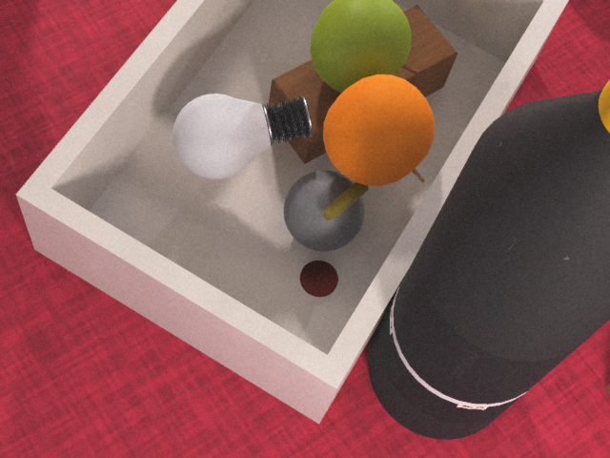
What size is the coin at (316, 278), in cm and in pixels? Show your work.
Physical size ≈ 2.3 cm
Opposite edges: (300, 278), (337, 278)
Size in pixels = 337 − 300 = 37 px
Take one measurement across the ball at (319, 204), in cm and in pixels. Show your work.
Physical size ≈ 4.7 cm
Opposite edges: (303, 177), (344, 245)
Size in pixels = √((344 − 303)² + (245 − 177)²) = 79 px
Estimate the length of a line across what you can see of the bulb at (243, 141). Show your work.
Physical size ≈ 4.0 cm
Opposite edges: (243, 100), (243, 169)
Size in pixels = 169 − 100 = 69 px
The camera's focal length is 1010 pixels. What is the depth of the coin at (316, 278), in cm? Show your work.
Depth = focal length × physical size / size in pixels = 1010 × 2.3 / 37 = 62.8 cm
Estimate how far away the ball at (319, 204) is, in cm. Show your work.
Depth = focal length × physical size / size in pixels = 1010 × 4.7 / 79 = 60.1 cm
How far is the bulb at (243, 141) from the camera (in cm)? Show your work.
Depth = focal length × physical size / size in pixels = 1010 × 4.0 / 69 = 58.6 cm
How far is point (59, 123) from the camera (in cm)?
64.6
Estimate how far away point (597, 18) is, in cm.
72.8
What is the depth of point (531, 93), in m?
0.695
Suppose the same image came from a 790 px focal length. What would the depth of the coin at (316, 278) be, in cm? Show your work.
Depth = focal length × physical size / size in pixels = 790 × 2.3 / 37 = 49.1 cm
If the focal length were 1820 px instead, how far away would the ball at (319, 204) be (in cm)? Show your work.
Depth = focal length × physical size / size in pixels = 1820 × 4.7 / 79 = 108.3 cm
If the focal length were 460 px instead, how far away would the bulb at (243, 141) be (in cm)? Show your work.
Depth = focal length × physical size / size in pixels = 460 × 4.0 / 69 = 26.7 cm
